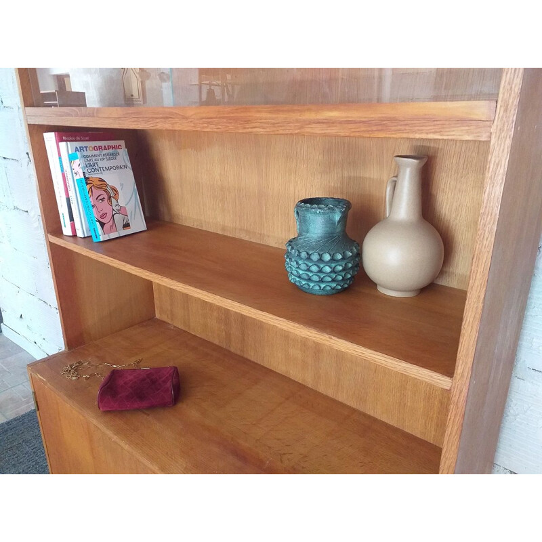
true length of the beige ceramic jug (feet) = 0.9
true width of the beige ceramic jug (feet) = 0.5
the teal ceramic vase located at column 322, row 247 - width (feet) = 0.5
